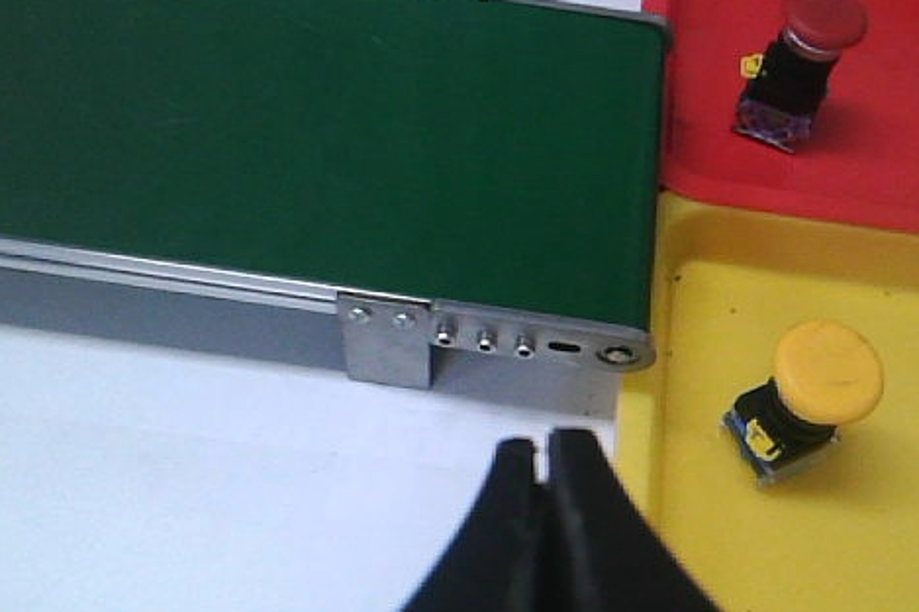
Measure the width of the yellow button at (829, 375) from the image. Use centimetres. 3.6 cm
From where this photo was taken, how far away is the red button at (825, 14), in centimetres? Maybe 41.3 cm.
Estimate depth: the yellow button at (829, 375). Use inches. It's roughly 12.9 in from the lens.
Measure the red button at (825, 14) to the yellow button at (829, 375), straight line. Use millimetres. Best guess: 168 mm.
